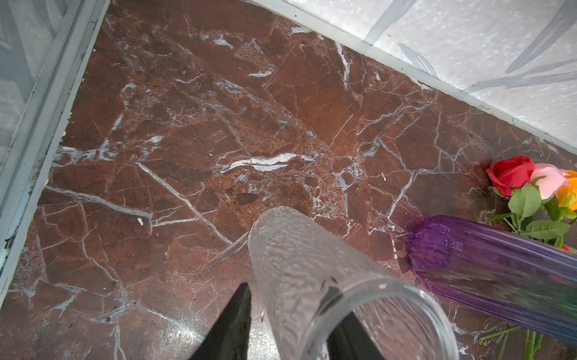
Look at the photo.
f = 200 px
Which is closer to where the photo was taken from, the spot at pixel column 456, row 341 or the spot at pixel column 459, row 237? That would be the spot at pixel column 459, row 237.
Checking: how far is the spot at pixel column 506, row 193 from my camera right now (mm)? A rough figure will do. It's roughly 320 mm from the lens.
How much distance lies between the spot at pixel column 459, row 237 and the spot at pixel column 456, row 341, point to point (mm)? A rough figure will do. Just about 201 mm.
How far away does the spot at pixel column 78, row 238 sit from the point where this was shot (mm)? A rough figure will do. Close to 219 mm.
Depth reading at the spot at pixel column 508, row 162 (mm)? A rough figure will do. Maybe 318 mm.
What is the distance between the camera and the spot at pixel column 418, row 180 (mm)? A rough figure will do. I'd say 316 mm.
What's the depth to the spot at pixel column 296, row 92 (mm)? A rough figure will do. About 278 mm.
